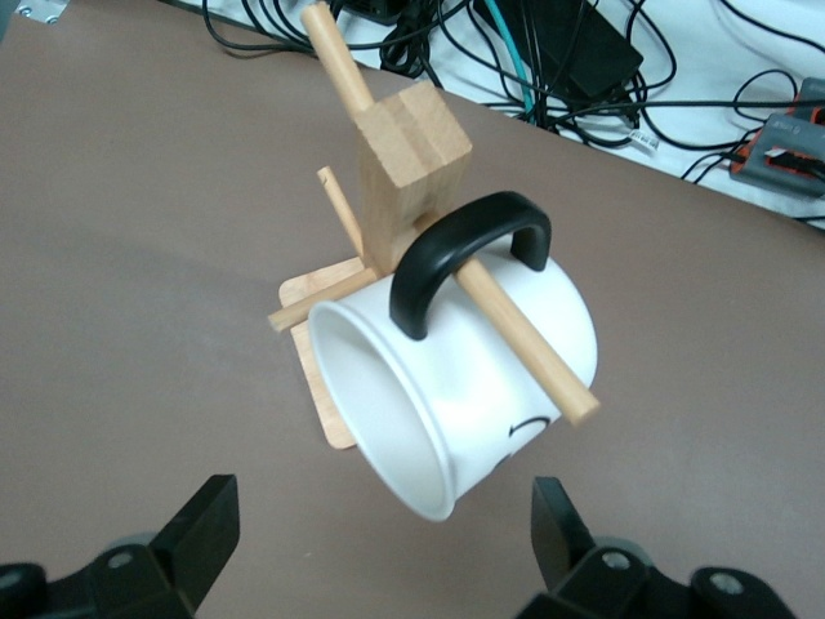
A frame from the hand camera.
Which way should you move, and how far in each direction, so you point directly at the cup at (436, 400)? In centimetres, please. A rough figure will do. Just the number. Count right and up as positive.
(2, 4)
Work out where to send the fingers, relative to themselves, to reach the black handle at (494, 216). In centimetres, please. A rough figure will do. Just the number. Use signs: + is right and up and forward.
(3, 9, 0)
